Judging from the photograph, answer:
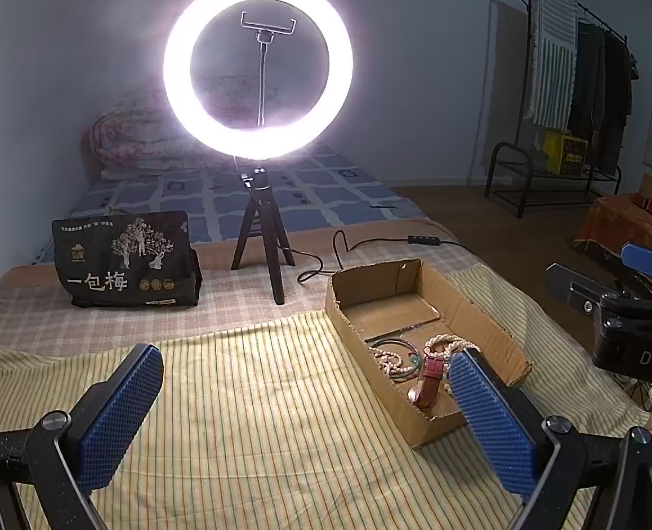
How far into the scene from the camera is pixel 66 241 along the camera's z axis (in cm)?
42.6

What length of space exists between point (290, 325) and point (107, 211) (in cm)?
71.1

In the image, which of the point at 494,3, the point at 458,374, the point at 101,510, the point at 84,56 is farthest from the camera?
the point at 494,3

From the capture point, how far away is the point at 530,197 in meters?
2.09

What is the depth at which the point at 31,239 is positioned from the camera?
0.60 metres

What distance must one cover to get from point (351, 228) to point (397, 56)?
4.788 feet

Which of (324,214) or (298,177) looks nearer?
(324,214)

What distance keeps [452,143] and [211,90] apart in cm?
161.5

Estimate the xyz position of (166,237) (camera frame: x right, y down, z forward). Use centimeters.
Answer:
(-22.8, -3.9, 46.2)

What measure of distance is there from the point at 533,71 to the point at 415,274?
1.82 m

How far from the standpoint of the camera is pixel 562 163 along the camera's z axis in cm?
183.8

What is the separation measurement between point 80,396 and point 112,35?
156.6cm

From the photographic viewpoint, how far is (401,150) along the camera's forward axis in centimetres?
199.2

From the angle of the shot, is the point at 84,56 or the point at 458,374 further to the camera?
the point at 84,56

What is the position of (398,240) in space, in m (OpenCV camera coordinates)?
(0.156, -0.051, 0.732)

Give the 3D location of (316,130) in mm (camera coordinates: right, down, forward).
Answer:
(-12, -193, 474)

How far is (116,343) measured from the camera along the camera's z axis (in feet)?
1.36

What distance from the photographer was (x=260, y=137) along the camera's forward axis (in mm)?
447

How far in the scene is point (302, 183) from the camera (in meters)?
1.08

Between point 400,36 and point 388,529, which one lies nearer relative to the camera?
point 388,529

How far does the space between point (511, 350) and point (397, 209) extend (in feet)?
1.99

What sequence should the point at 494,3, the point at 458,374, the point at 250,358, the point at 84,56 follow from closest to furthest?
1. the point at 458,374
2. the point at 250,358
3. the point at 84,56
4. the point at 494,3

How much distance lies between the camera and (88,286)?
449mm
